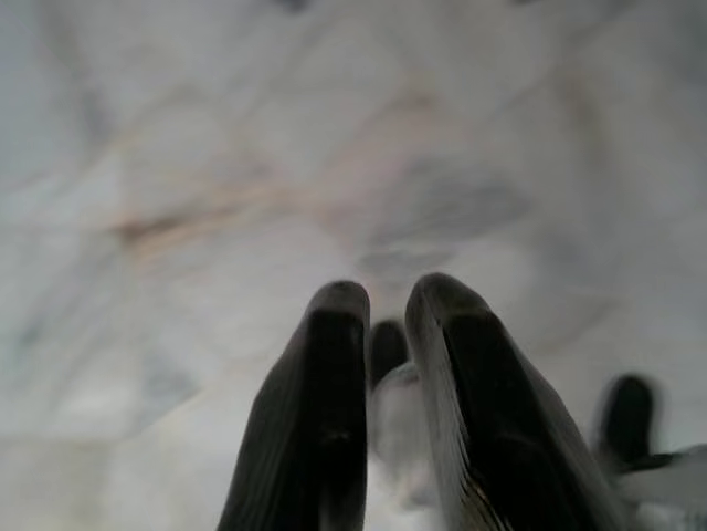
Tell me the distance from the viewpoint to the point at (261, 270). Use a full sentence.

In camera coordinates, the point at (261, 270) has a depth of 29.1 in.

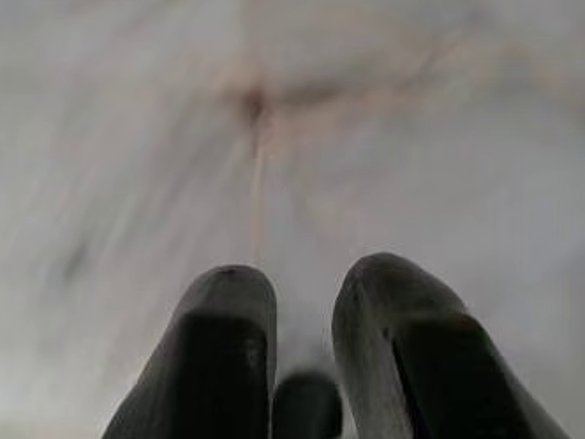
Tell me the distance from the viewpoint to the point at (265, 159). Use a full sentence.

In camera coordinates, the point at (265, 159) has a depth of 25.8 in.

